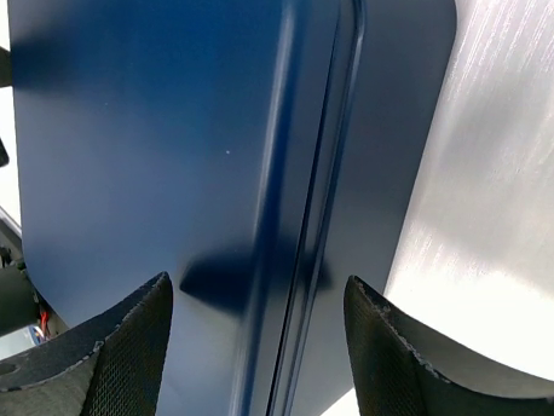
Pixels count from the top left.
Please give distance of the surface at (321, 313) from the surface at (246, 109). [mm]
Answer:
69
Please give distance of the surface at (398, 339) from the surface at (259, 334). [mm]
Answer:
47
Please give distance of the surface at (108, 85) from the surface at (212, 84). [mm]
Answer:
55
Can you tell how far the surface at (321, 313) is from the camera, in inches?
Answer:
5.8
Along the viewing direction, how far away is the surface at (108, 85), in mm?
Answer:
157
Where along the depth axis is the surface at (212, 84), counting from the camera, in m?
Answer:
0.120
